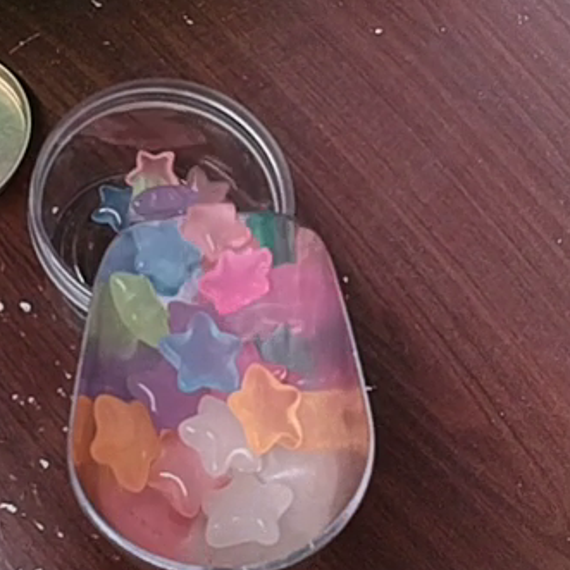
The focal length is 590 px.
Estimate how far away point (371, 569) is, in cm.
21.6
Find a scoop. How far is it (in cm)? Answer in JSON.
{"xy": [223, 443], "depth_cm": 10.9}
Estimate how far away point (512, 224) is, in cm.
28.8
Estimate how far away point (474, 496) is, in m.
0.236
